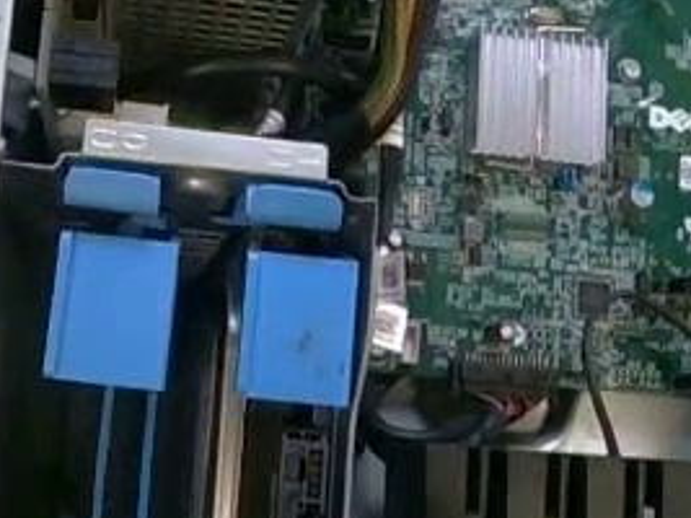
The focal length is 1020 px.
(1) the square finned silver heatsink seen at (542,81), width
(in millimetres) No need to be exact. Just the number.
Solution: 43
(2) I'd like the distance from the camera to the green motherboard seen at (635,120). (in millimetres) No need to be exact. Just the number.
Solution: 337
